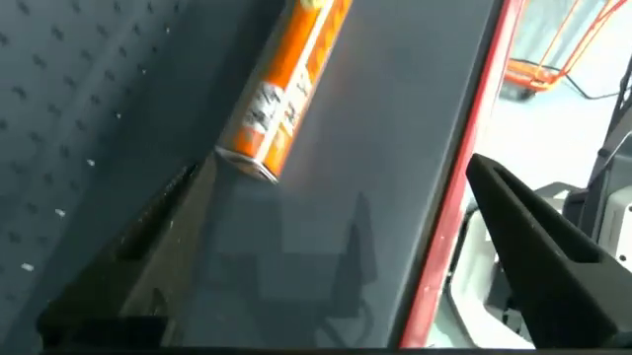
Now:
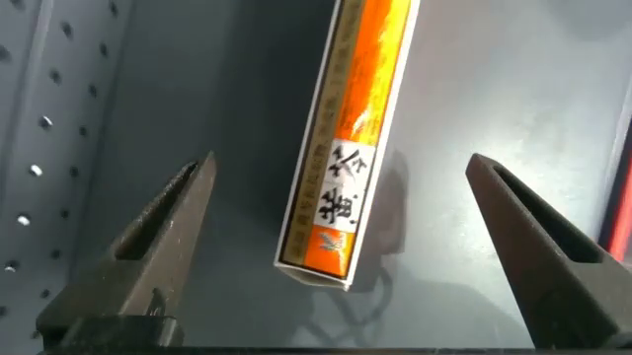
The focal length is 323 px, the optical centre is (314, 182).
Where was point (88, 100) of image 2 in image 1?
[135, 70]
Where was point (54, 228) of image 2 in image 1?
[92, 140]
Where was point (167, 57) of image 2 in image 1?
[188, 54]
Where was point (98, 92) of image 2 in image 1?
[142, 68]
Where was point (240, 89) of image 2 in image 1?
[227, 75]
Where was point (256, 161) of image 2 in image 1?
[228, 116]
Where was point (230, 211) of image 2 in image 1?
[204, 143]
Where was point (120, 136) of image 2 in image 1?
[148, 95]
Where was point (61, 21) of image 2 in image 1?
[134, 23]
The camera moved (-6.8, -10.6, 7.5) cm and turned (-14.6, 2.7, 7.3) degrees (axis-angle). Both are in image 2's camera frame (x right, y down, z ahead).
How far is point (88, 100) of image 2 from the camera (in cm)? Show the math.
In image 1: (135, 70)
Lens distortion: small
Corrected for the turn = (135, 70) rotated by (14.6, -2.7, -7.3) degrees = (69, -8)
Shift in y = -8 - 100 = -108 px
Pixels from centre = -8 - 182 = -190 px
Depth = (focal length × move down - pixels from centre × move ahead) / shift = (323 × (-10.6) - (-190) × 7.5) / (-108) = (-3423.8 - (-1425)) / (-108) = -1998.8 / (-108) = 18.5 cm
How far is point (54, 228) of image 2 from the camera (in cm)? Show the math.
In image 1: (92, 140)
Lens distortion: small
Corrected for the turn = (92, 140) rotated by (14.6, -2.7, -7.3) degrees = (45, 82)
Shift in y = 82 - 228 = -146 px
Pixels from centre = 82 - 182 = -100 px
Depth = (focal length × move down - pixels from centre × move ahead) / shift = (323 × (-10.6) - (-100) × 7.5) / (-146) = (-3423.8 - (-750)) / (-146) = -2673.8 / (-146) = 18.3 cm
